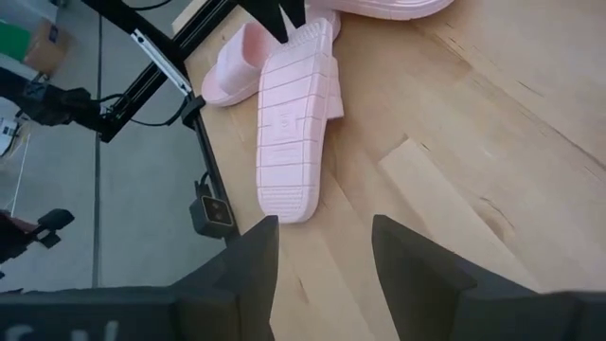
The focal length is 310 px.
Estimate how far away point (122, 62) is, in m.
3.37
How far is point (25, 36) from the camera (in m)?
4.73
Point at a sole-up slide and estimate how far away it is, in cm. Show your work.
Position in the image: (299, 89)
Edge pixels: (297, 222), (303, 26)
Apparent size = sqrt((303 - 297)^2 + (222 - 26)^2) = 196 px
Physical size ≈ 23.7 cm
Distance = focal length * physical size / apparent size = 310 * 23.7 / 196 = 37.5 cm
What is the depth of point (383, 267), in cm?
9.4
